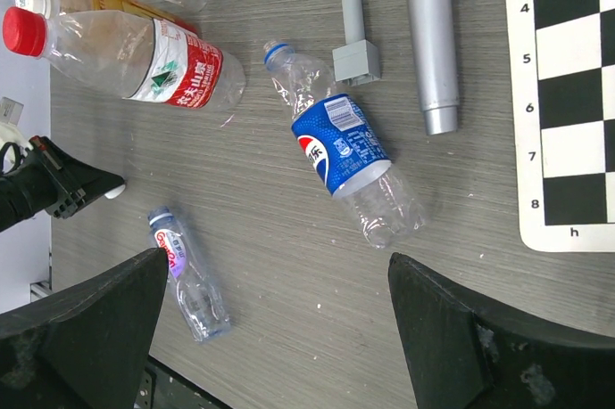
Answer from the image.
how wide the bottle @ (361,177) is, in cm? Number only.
6.1
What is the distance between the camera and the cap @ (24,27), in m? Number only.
0.271
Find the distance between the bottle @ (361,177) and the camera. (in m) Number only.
0.317
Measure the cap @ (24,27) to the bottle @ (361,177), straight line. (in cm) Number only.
27.2
